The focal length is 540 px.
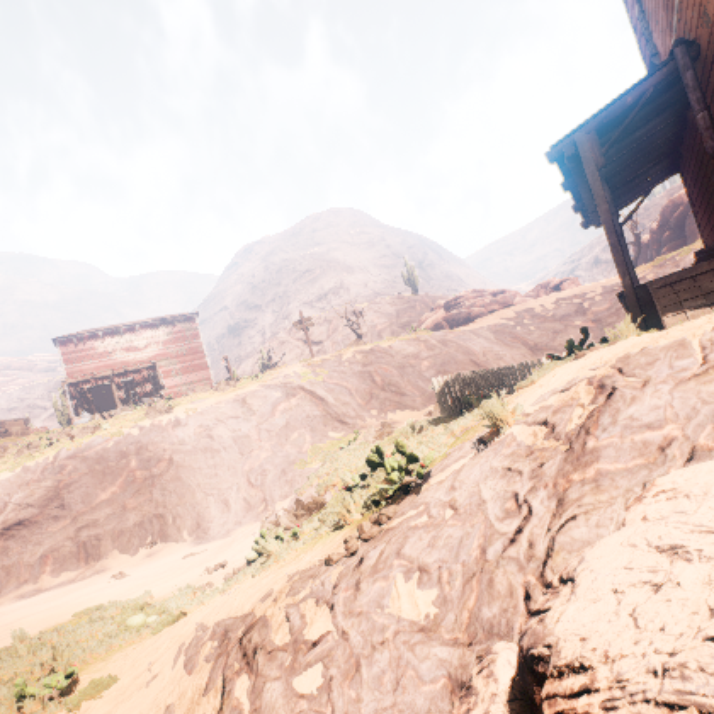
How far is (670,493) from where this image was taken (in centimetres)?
297

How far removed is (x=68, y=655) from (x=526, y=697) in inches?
285

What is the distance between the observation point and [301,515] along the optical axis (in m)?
9.53

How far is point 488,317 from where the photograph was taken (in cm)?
3998

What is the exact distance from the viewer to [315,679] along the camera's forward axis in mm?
3836

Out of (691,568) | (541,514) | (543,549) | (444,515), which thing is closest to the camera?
(691,568)

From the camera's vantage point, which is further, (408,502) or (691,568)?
(408,502)

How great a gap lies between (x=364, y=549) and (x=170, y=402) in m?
27.3

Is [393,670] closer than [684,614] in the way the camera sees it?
No

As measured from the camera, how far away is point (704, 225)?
43.6 ft

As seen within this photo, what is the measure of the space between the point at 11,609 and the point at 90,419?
2124 cm

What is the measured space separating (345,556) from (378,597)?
3.30 feet

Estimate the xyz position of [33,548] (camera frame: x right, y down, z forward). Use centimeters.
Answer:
(-1231, 729, 1911)

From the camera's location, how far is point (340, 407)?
2461cm

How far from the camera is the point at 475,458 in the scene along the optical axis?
5030 mm

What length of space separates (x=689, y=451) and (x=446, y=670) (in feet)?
6.37

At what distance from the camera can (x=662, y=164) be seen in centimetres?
1380

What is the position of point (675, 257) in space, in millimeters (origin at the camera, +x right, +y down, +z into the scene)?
(17609, -5275, 32582)

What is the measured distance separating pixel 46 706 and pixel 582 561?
6.69 m

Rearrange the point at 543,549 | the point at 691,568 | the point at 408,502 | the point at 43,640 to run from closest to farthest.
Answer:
the point at 691,568, the point at 543,549, the point at 408,502, the point at 43,640

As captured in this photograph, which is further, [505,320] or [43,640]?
[505,320]

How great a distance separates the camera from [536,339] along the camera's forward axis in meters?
33.6

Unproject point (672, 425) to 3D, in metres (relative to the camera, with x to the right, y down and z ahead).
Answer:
(1.90, 0.44, 3.44)
